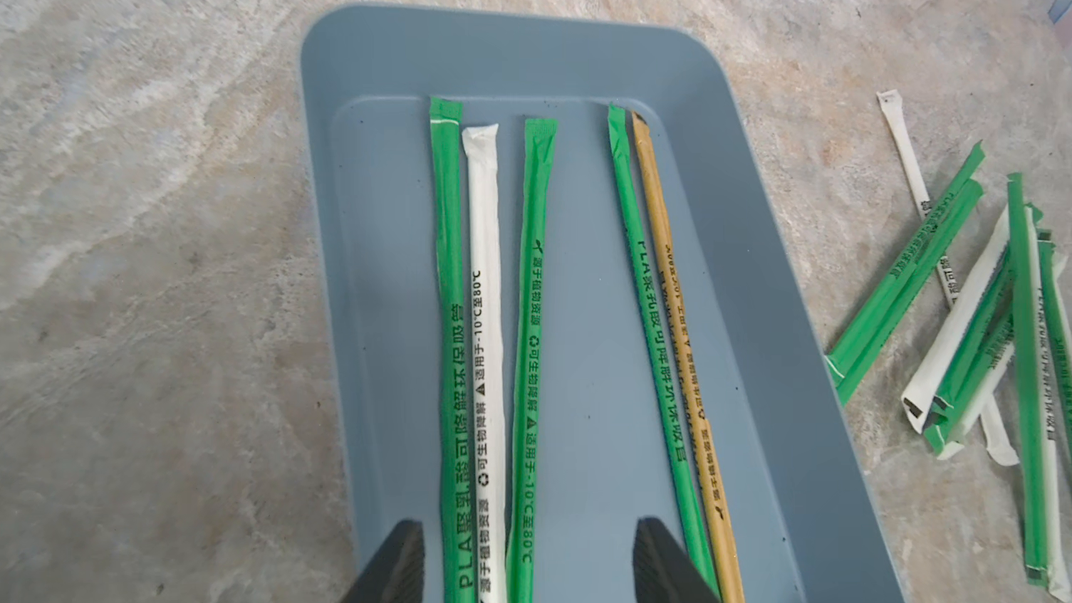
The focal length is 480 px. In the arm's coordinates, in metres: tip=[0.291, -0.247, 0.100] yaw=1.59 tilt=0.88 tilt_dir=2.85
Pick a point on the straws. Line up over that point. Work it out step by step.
Straws: pixel (909, 273)
Where the gripper would land: (456, 500)
Error right in the picture: about 0.265 m
Error up in the picture: about 0.108 m
Picture right, in the arm's axes = (cos(yaw), sin(yaw)) = (cos(1.59), sin(1.59)) = (-0.019, 1.000)
Picture up, in the arm's axes = (-sin(yaw), cos(yaw)) = (-1.000, -0.019)
Move = error right * picture right + error up * picture up = 0.265 * (-0.019, 1.000) + 0.108 * (-1.000, -0.019) = (-0.113, 0.263) m
Goal = tip + move = (0.291, -0.247) + (-0.113, 0.263) = (0.178, 0.016) m
Distance to move = sqrt((-0.113)^2 + 0.263^2) = 0.286 m
Lined up before moving (within 0.02 m)? 0.286 >= 0.02, so no
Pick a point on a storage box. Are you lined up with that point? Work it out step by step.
Storage box: pixel (762, 289)
Where the gripper would land: (456, 500)
Error right in the picture: about 0.128 m
Error up in the picture: about 0.079 m
Picture right, in the arm's axes = (cos(yaw), sin(yaw)) = (cos(1.59), sin(1.59)) = (-0.019, 1.000)
Picture up, in the arm's axes = (-sin(yaw), cos(yaw)) = (-1.000, -0.019)
Move = error right * picture right + error up * picture up = 0.128 * (-0.019, 1.000) + 0.079 * (-1.000, -0.019) = (-0.081, 0.126) m
Goal = tip + move = (0.291, -0.247) + (-0.081, 0.126) = (0.210, -0.121) m
Distance to move = sqrt((-0.081)^2 + 0.126^2) = 0.150 m
Lined up (within 0.02 m)? 0.150 >= 0.02, so no
